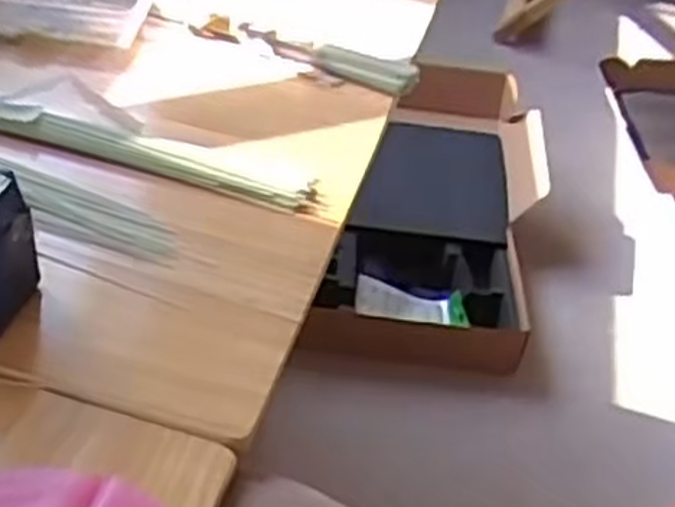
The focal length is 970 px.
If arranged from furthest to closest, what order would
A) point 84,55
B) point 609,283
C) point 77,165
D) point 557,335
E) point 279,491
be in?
point 609,283, point 557,335, point 84,55, point 77,165, point 279,491

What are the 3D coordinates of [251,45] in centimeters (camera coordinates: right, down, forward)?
(-8.4, -20.1, 93.6)

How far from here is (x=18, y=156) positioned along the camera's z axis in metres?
0.763

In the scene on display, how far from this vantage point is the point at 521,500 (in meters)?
1.426

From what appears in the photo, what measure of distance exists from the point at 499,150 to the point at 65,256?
3.560 feet

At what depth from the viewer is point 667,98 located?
1.815 m

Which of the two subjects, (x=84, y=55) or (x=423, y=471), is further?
(x=423, y=471)

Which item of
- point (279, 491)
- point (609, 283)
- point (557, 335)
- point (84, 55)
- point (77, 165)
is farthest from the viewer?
point (609, 283)

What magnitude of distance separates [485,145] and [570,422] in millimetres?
462

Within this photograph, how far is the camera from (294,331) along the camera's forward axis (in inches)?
25.63

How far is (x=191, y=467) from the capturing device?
0.560 metres

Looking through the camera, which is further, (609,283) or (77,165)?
(609,283)

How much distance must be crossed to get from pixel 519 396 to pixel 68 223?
0.846 metres

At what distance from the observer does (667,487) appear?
144.1 centimetres

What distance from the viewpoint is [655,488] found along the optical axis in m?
1.432

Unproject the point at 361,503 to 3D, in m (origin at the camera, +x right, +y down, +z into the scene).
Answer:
(0.033, 0.364, 1.416)

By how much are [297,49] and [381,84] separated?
85 mm

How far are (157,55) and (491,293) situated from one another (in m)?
0.642

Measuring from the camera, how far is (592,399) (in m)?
1.384

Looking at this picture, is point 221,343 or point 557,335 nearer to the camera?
point 221,343

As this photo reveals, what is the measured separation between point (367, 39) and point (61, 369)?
73.1 centimetres

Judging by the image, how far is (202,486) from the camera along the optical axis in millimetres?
555

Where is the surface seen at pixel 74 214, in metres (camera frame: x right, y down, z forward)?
(-0.196, -0.029, 0.706)
